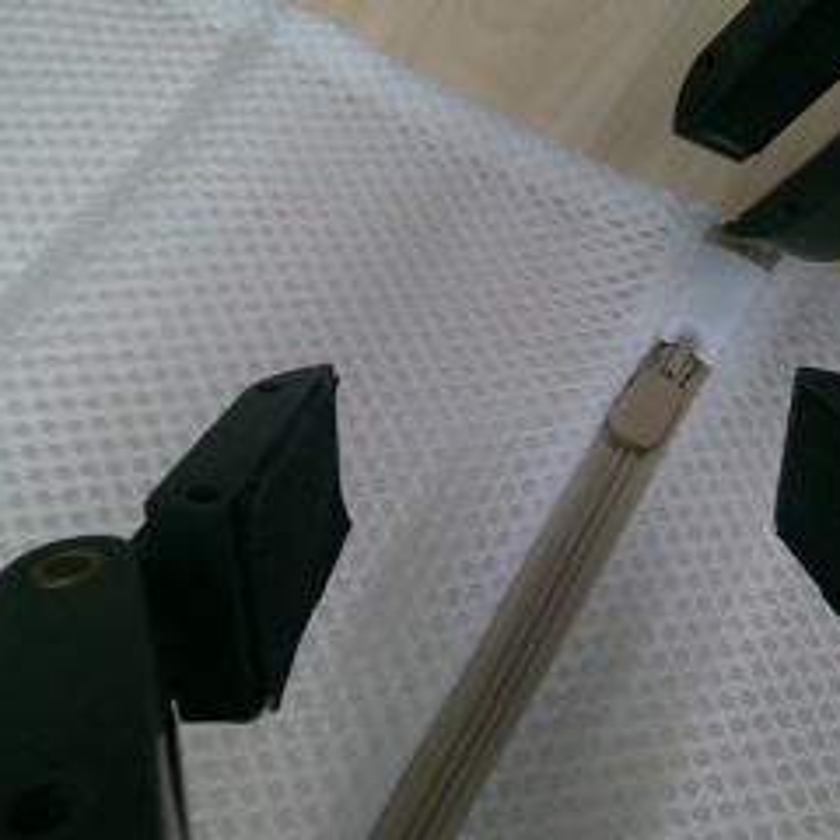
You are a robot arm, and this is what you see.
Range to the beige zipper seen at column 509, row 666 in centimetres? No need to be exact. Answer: 13
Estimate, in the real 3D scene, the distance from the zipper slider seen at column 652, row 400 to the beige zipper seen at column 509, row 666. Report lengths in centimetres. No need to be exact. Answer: 6
